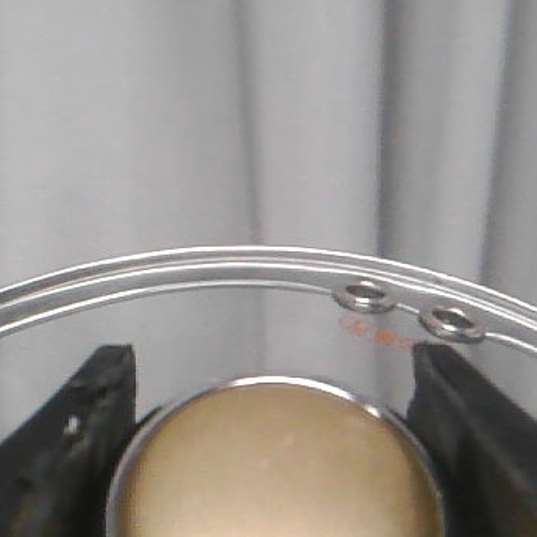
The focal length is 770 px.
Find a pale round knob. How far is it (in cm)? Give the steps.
Pixel: (277, 500)
Endpoints: (108, 501), (440, 501)
Size in the image = 440 - 108 = 332 px
Physical size ≈ 3.9 cm
Distance = focal length × physical size / size in the image = 770 × 3.9 / 332 = 9.0 cm
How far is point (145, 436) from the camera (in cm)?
9.8
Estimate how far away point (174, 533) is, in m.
0.09
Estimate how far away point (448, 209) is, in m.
0.62
